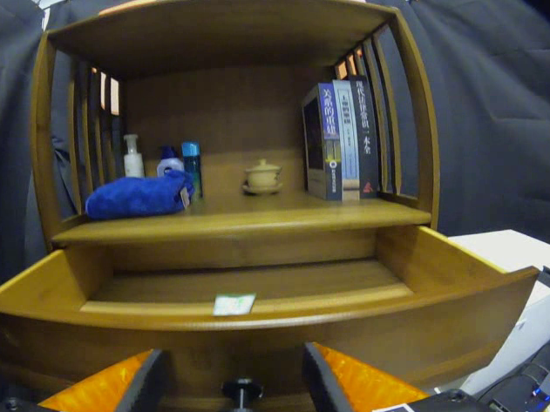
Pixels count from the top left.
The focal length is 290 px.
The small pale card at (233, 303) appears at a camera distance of 38 cm.
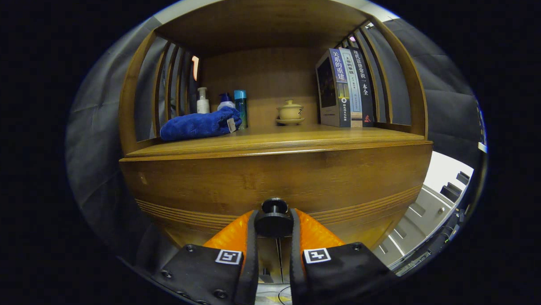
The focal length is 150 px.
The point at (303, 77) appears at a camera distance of 49 cm.
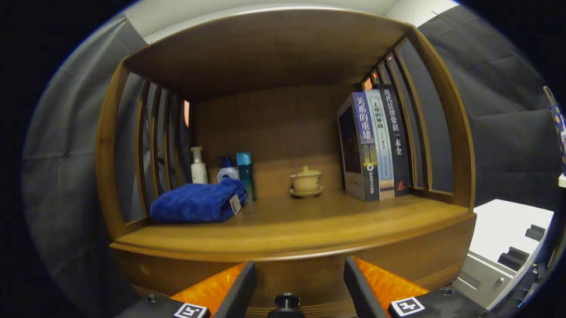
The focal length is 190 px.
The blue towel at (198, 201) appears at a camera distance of 32 cm.
